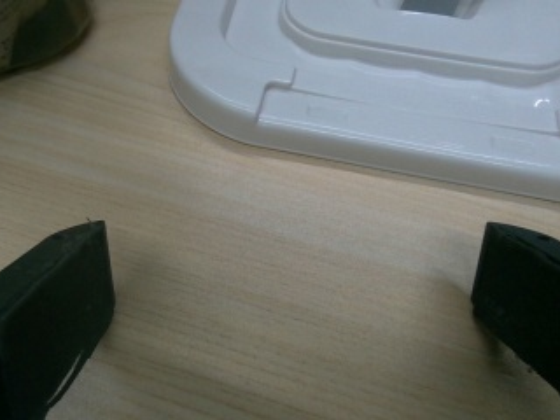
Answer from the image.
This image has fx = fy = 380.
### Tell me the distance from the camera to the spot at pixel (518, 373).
approximately 93 millimetres

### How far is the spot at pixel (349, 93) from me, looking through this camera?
approximately 125 millimetres

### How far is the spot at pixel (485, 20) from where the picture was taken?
approximately 137 millimetres

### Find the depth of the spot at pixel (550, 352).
approximately 69 millimetres

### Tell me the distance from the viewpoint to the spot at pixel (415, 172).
approximately 118 millimetres

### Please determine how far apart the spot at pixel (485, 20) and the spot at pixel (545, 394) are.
approximately 119 millimetres

